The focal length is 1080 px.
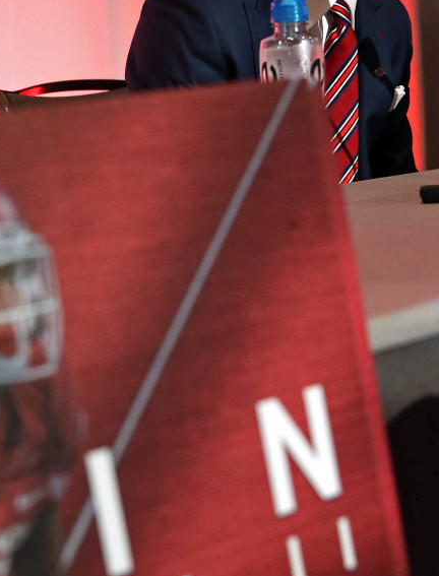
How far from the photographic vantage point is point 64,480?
41 centimetres

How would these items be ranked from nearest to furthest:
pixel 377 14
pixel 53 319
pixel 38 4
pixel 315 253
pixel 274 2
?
pixel 53 319 < pixel 315 253 < pixel 274 2 < pixel 377 14 < pixel 38 4

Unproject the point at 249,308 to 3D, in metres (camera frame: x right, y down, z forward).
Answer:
(0.01, 0.01, 0.47)

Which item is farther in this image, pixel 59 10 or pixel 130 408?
pixel 59 10

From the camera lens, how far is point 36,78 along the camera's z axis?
2520 millimetres

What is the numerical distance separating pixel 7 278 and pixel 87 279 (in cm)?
4

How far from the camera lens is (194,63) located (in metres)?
1.66

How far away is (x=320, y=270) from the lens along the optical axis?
50 cm

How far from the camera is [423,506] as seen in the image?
23.6 inches

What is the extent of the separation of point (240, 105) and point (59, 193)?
110 millimetres

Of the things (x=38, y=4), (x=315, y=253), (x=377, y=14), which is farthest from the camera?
(x=38, y=4)

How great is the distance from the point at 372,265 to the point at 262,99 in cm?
28

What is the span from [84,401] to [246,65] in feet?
4.40

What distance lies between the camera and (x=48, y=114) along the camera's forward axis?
0.43 metres

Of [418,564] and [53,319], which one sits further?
[418,564]

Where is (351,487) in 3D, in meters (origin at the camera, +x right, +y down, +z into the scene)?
(0.06, 0.09, 0.50)

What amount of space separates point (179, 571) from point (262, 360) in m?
0.10

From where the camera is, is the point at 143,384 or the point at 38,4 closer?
the point at 143,384

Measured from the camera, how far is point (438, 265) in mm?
738

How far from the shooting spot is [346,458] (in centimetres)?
49

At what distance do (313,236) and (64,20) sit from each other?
217 cm

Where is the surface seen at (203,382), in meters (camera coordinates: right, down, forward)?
(-0.01, 0.04, 0.46)

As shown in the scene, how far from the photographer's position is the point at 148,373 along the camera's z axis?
44 centimetres
